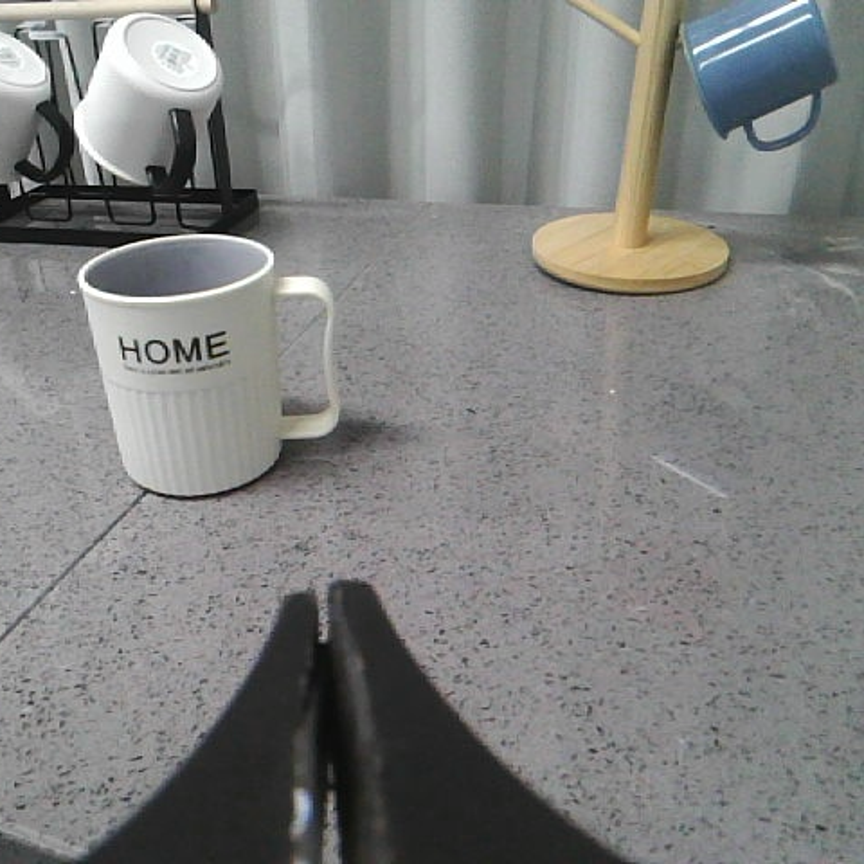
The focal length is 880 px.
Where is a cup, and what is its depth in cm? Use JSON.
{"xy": [180, 306], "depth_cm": 34.6}
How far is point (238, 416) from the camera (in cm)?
38.1
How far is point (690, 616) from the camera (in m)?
0.313
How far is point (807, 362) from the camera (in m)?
0.473
